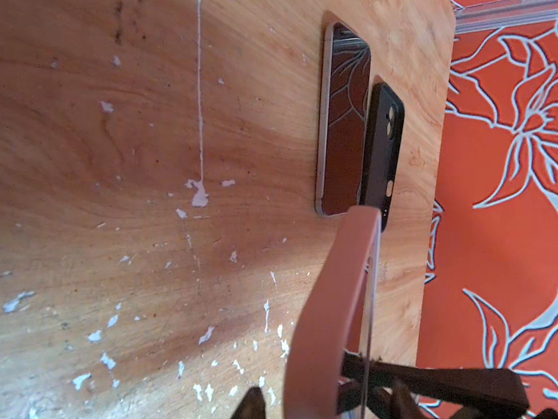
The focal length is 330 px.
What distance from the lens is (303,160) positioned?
25.7 cm

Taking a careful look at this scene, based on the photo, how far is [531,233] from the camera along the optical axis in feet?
1.846

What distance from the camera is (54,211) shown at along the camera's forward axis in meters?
0.135

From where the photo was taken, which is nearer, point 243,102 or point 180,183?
point 180,183

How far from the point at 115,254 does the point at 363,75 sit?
0.251 meters

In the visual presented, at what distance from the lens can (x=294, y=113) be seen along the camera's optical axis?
0.241m

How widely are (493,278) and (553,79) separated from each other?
367 millimetres

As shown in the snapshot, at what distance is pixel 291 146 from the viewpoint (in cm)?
24.3

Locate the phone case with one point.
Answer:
(322, 339)

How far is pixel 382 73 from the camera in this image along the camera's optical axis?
35.6 cm

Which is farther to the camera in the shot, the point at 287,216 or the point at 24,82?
the point at 287,216

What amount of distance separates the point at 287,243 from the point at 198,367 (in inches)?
3.84

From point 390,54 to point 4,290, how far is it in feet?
1.257

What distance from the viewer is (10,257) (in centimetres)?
12.7

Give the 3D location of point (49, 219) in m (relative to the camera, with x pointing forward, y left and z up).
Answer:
(0.135, 0.084, -0.004)

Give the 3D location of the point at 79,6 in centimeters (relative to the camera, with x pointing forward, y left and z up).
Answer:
(13.5, 7.3, 7.1)

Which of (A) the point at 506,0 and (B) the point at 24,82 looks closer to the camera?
(B) the point at 24,82

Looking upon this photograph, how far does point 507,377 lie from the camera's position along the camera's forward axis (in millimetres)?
139
